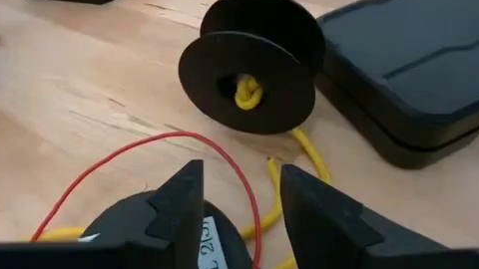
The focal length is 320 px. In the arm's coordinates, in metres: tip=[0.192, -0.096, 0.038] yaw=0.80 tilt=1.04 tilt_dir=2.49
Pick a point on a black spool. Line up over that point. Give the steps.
Black spool: at (252, 63)
Spot straight below the gripper: (259, 226)
Gap right in the picture ≈ 0.007 m (measured parallel to the ground, though from here the point appears left of the landing spot)
Gap up in the picture ≈ 0.054 m
Picture right, in the arm's axes = (cos(yaw), sin(yaw)) = (cos(0.80), sin(0.80)) = (0.697, 0.717)
Picture up, in the arm's axes = (-sin(yaw), cos(yaw)) = (-0.717, 0.697)
Move = gap right × picture right + gap up × picture up = 0.007 × (0.697, 0.717) + 0.054 × (-0.717, 0.697) = (-0.034, 0.043) m
Goal = tip + move = (0.192, -0.096) + (-0.034, 0.043) = (0.158, -0.053) m
Distance to move = √((-0.034)² + 0.043²) = 0.055 m
Lined up already (within 0.02 m)? 0.055 ≥ 0.02, so no
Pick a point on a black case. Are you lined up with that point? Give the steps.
Black case: at (452, 50)
Spot straight below the gripper: (259, 226)
Gap right in the picture ≈ 0.097 m
Gap up in the picture ≈ 0.062 m
Picture right, in the arm's axes = (cos(yaw), sin(yaw)) = (cos(0.80), sin(0.80)) = (0.697, 0.717)
Picture up, in the arm's axes = (-sin(yaw), cos(yaw)) = (-0.717, 0.697)
Move = gap right × picture right + gap up × picture up = 0.097 × (0.697, 0.717) + 0.062 × (-0.717, 0.697) = (0.023, 0.113) m
Goal = tip + move = (0.192, -0.096) + (0.023, 0.113) = (0.215, 0.017) m
Distance to move = √(0.023² + 0.113²) = 0.115 m
Lined up (within 0.02 m)? 0.115 ≥ 0.02, so no
